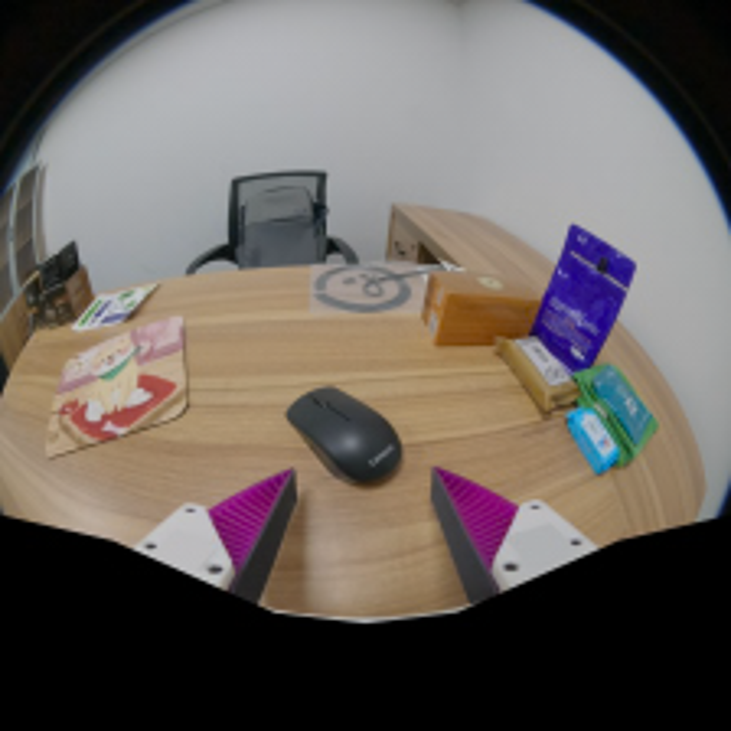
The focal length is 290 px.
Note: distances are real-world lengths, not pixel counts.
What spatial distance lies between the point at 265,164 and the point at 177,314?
127.7cm

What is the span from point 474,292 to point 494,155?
1.217 metres

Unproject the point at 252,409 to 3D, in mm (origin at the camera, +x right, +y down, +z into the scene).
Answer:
(-109, 44, 259)

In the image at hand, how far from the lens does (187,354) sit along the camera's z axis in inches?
12.12

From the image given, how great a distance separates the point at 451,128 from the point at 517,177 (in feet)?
1.997

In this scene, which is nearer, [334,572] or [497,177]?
[334,572]

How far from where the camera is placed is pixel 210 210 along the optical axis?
125.5 centimetres

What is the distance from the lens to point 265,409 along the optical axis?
10.25 inches

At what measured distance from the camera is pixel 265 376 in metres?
0.293

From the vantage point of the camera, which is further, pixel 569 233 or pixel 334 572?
pixel 569 233

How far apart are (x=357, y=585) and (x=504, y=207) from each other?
136.3 centimetres

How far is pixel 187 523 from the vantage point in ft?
0.262

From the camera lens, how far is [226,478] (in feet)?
0.664

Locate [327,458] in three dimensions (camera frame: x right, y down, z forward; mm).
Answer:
(-29, 72, 210)

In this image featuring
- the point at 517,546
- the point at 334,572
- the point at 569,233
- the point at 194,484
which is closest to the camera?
the point at 517,546

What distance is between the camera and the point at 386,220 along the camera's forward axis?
1.489 m

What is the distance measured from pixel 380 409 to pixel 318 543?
139mm

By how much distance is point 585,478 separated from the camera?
0.705ft

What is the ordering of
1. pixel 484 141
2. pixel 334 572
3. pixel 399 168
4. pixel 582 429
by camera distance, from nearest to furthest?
pixel 334 572 → pixel 582 429 → pixel 484 141 → pixel 399 168

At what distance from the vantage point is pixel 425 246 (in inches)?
30.64

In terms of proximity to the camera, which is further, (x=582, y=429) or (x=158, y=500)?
(x=582, y=429)

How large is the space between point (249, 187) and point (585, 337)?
1.238 meters

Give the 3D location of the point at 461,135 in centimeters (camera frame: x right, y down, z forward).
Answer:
(54.2, -129.5, 114.3)
